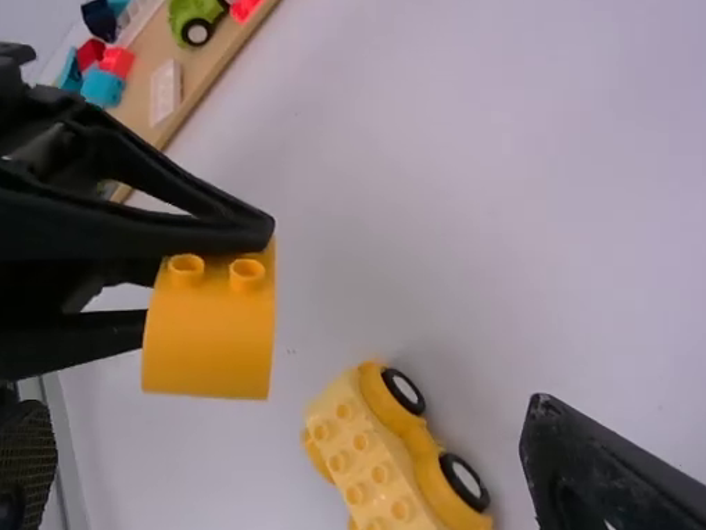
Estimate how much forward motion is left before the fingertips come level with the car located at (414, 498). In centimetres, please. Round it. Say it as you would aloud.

eight centimetres

